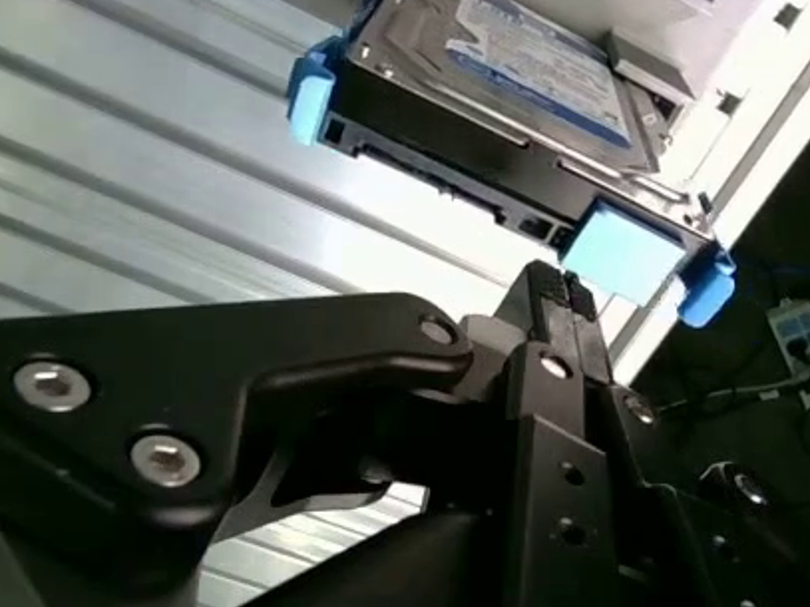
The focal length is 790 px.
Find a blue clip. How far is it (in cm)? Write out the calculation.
Location: (707, 277)
Endpoints: (686, 267), (724, 305)
Size in pixels = √((724 - 686)² + (305 - 267)²) = 54 px
Actual size ≈ 1.4 cm
Depth = focal length · actual size / size in pixels = 790 · 1.4 / 54 = 20.5 cm
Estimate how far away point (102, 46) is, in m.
0.33
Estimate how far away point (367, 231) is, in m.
0.37
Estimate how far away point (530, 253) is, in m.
0.38
